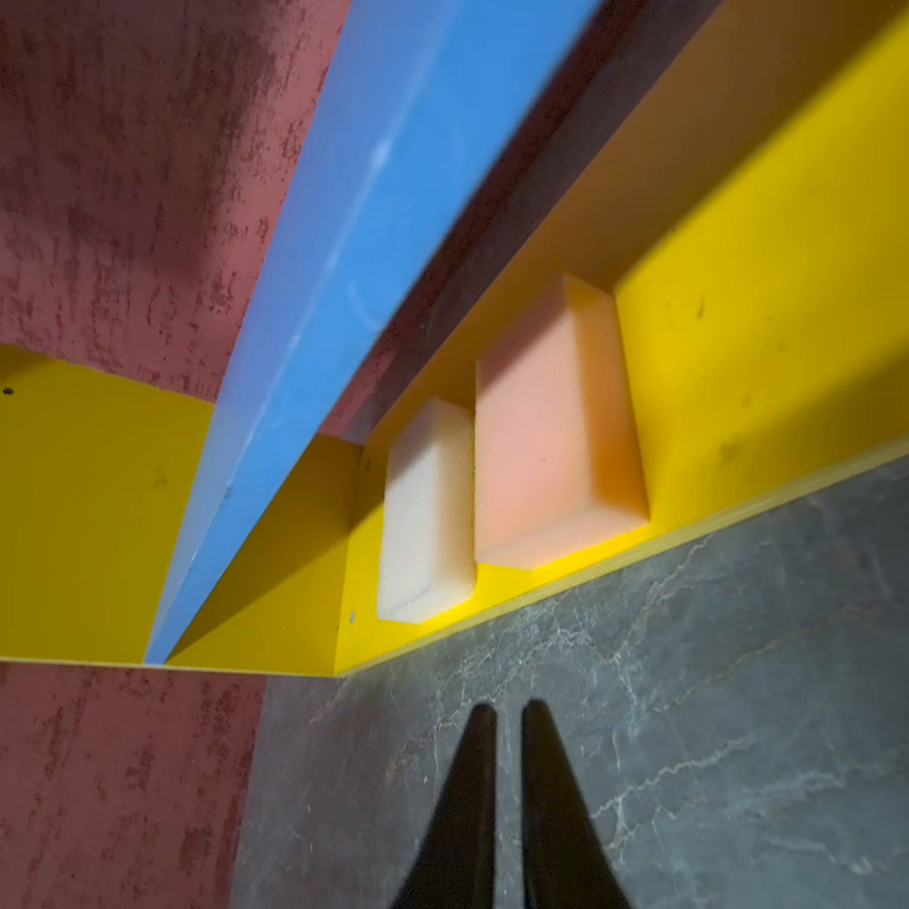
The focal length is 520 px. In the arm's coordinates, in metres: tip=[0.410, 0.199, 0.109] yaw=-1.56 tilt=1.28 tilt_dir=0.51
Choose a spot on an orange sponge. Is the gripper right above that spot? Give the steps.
Orange sponge: pixel (558, 464)
Where the gripper would land: (795, 738)
Offset right in the image ≈ -0.036 m
Offset up in the image ≈ 0.081 m
Image right, in the arm's axes = (cos(yaw), sin(yaw)) = (cos(-1.56), sin(-1.56)) = (0.011, -1.000)
Image up, in the arm's axes = (-sin(yaw), cos(yaw)) = (1.000, 0.011)
Move = offset right × image right + offset up × image up = -0.036 × (0.011, -1.000) + 0.081 × (1.000, 0.011) = (0.081, 0.037) m
Target = tip + move = (0.410, 0.199) + (0.081, 0.037) = (0.491, 0.236) m
Length of the move = √(0.081² + 0.037²) = 0.089 m
Lined up (within 0.02 m)? 0.089 ≥ 0.02, so no
